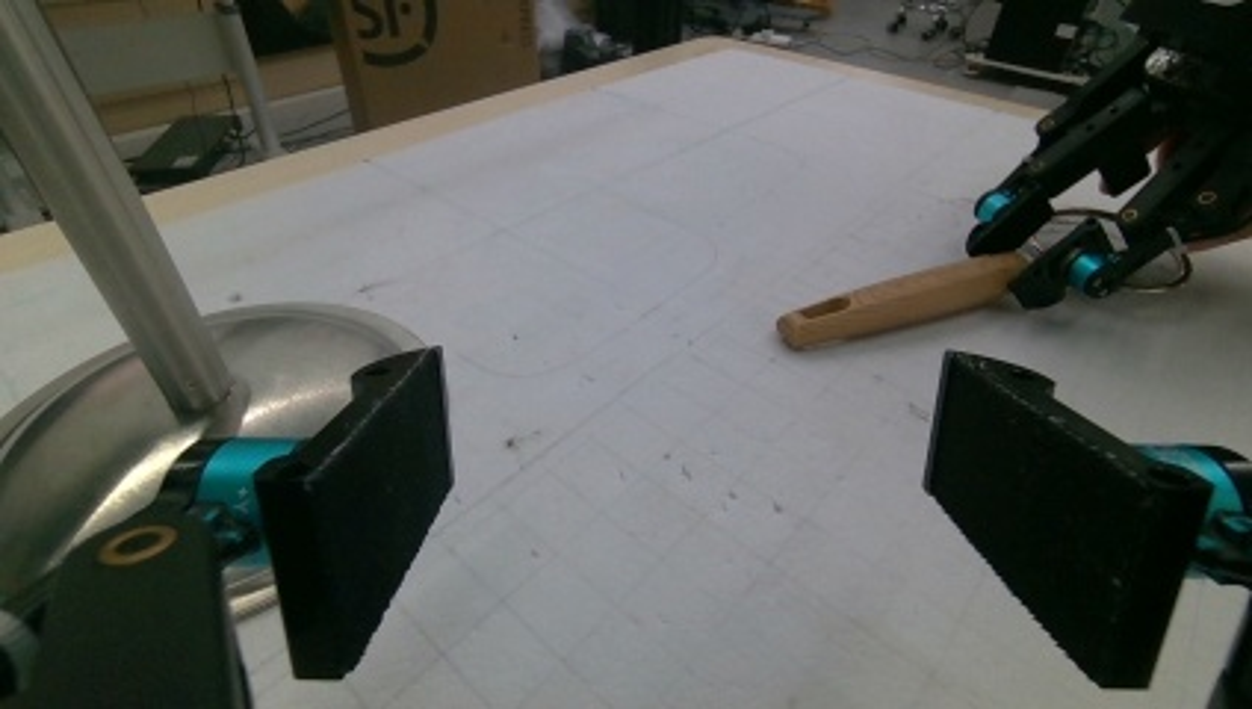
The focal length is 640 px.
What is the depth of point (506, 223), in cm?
34.0
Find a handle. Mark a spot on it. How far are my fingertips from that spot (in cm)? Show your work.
Where the fingertips would meet: pixel (680, 397), depth ≈ 11.4 cm
Handle: pixel (902, 299), depth ≈ 26.7 cm
Forward = object depth - fingertip depth = 26.7 - 11.4 = 15.3 cm
Right of the fingertips ≈ 10.5 cm
Down from the fingertips ≈ -3.0 cm
Total distance = √(forward² + right² + down²) = √(15.3² + 10.5² + (-3.0)²) = 18.8 cm
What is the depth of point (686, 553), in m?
0.188
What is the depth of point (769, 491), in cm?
20.7
